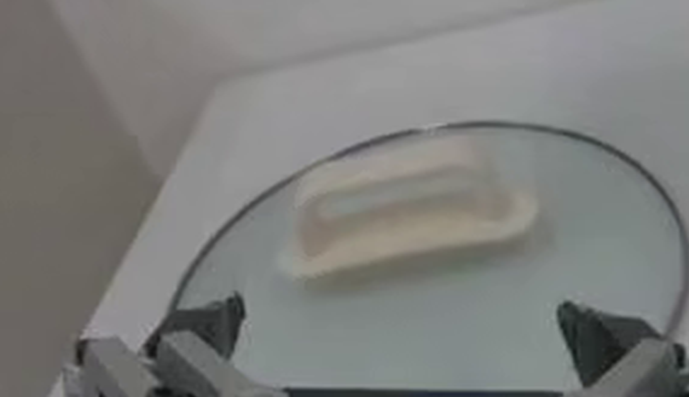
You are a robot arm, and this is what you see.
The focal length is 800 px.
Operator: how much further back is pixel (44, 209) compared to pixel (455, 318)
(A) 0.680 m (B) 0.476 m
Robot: (B) 0.476 m
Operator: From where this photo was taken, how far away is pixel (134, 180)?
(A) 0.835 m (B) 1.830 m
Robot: (A) 0.835 m
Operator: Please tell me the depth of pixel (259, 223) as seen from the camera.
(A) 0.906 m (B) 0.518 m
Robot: (B) 0.518 m
